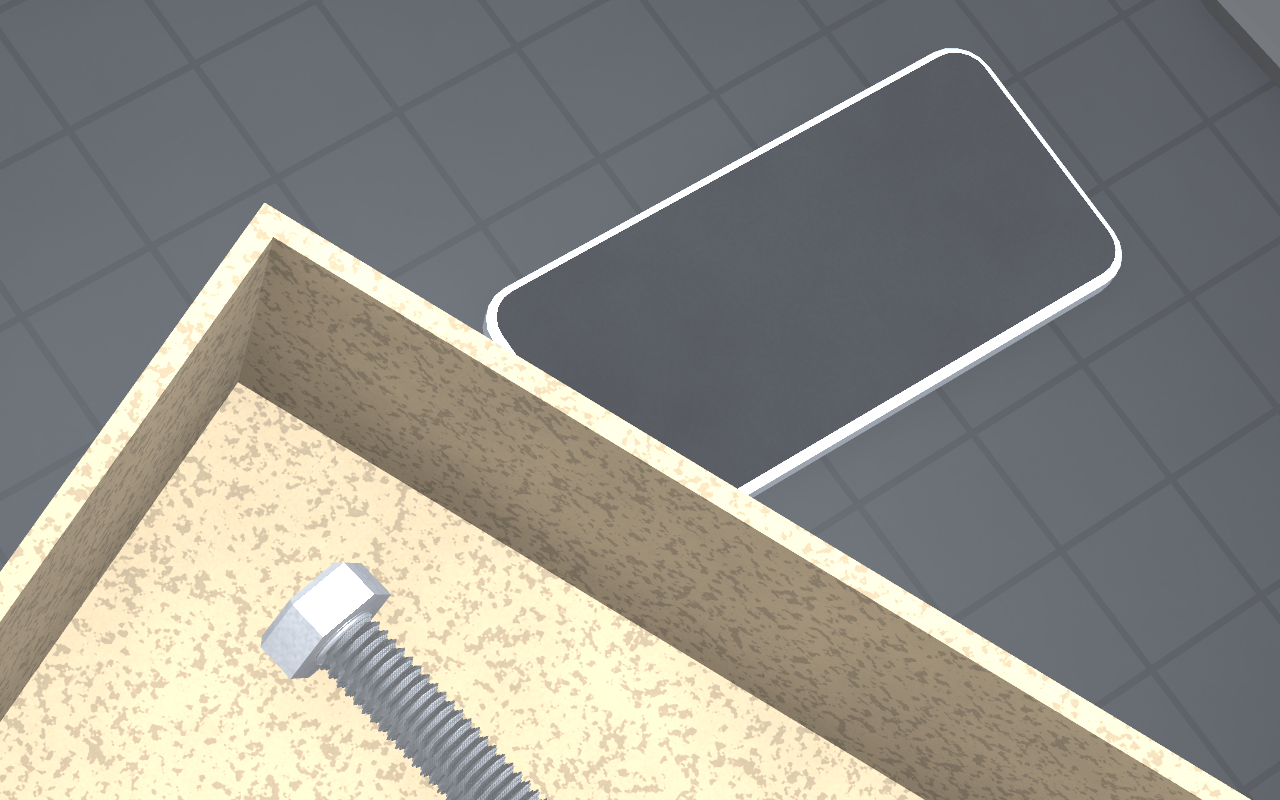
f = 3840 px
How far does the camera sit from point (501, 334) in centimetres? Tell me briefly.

Roughly 84.5cm.

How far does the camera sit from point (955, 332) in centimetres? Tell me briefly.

Roughly 86.7cm.

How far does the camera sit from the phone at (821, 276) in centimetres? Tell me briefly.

Roughly 86.6cm.

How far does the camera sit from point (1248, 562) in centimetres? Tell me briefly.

Roughly 86.7cm.

